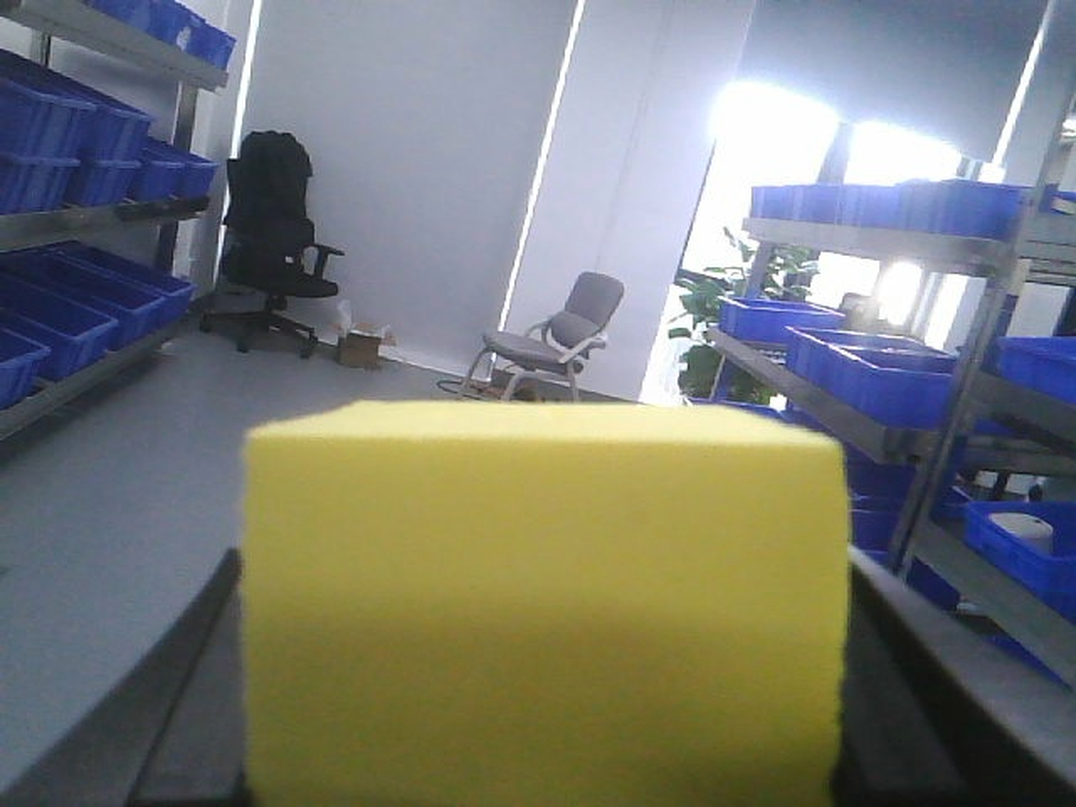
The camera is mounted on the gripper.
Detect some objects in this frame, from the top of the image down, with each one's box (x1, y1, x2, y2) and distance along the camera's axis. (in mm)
blue plastic bin: [0, 50, 151, 160], 2451 mm
blue plastic bin: [0, 69, 94, 158], 2008 mm
blue plastic bin: [0, 153, 79, 214], 2096 mm
blue plastic bin: [64, 160, 140, 207], 2498 mm
blue plastic bin: [0, 251, 163, 350], 3085 mm
blue plastic bin: [0, 272, 118, 380], 2803 mm
blue plastic bin: [0, 328, 50, 409], 2278 mm
blue plastic bin: [831, 346, 957, 429], 2310 mm
blue plastic bin: [965, 501, 1076, 619], 1643 mm

